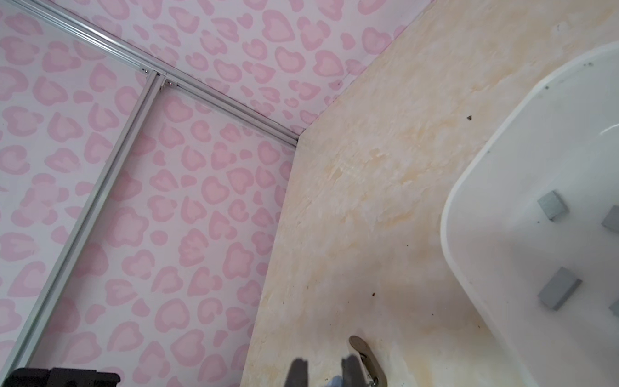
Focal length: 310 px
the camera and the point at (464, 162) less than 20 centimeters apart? no
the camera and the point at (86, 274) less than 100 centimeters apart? yes
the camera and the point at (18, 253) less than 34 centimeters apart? no
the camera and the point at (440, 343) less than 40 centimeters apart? yes
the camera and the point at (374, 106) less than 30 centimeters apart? no
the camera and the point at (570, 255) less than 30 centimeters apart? yes
